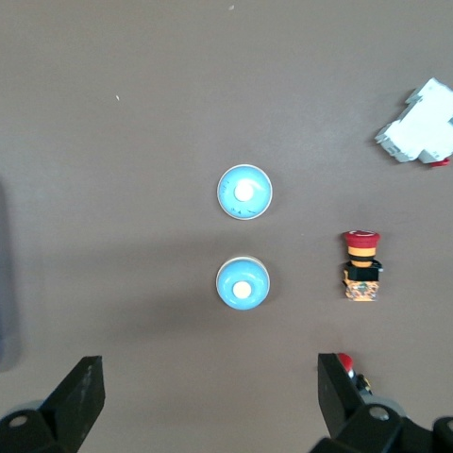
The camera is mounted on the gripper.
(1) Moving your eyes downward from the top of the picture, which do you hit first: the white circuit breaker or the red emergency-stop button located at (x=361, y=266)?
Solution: The white circuit breaker
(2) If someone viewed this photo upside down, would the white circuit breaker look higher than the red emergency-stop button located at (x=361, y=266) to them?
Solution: No
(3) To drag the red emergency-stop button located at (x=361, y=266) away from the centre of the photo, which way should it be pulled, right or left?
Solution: Right
